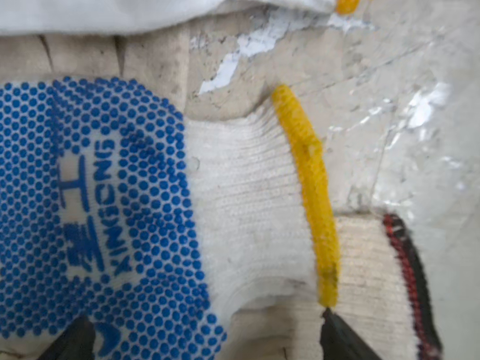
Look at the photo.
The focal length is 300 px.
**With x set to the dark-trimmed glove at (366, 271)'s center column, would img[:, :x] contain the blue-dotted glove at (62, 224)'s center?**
Yes.

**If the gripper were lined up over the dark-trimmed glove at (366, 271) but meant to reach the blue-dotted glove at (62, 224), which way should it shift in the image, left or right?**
Left.

